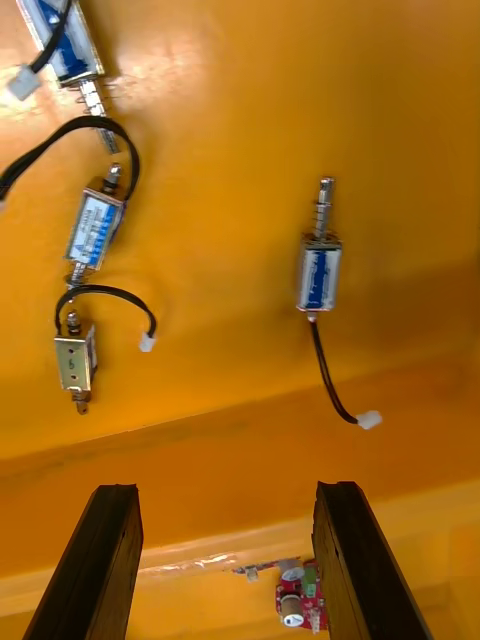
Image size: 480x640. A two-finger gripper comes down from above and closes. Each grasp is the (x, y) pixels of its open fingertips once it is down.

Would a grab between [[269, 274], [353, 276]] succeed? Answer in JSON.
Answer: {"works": true}

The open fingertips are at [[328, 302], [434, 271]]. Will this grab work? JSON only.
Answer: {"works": false, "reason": "finger_hits_object"}

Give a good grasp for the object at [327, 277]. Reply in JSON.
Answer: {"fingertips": [[271, 239], [361, 245]]}

